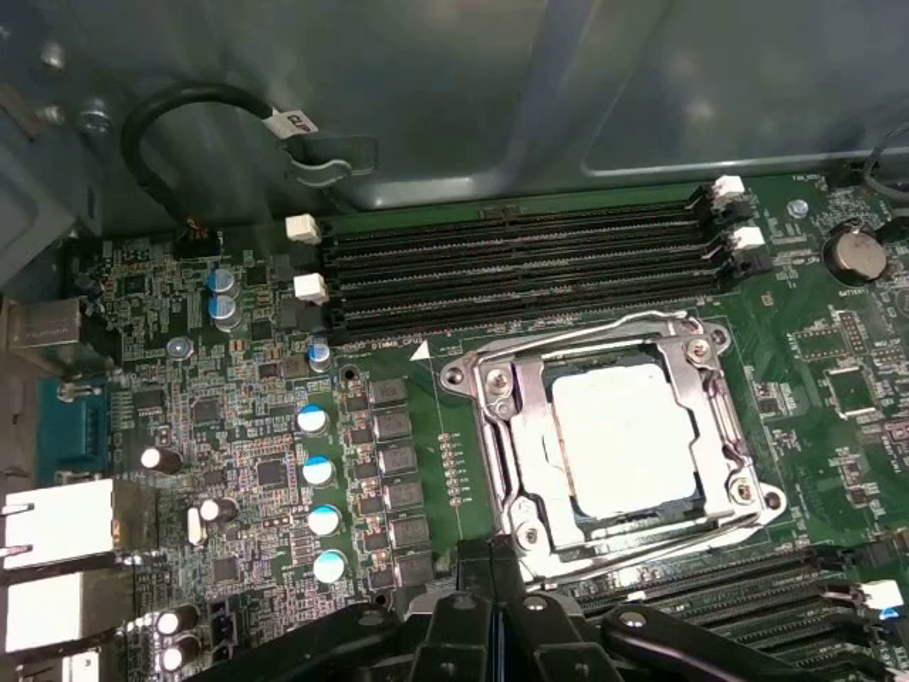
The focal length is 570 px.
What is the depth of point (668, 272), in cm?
19.9
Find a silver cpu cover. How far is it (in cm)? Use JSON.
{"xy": [619, 465], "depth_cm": 16.9}
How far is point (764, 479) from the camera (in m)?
0.182
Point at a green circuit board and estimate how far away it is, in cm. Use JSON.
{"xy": [815, 365], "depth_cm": 19.8}
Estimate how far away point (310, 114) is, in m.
0.152
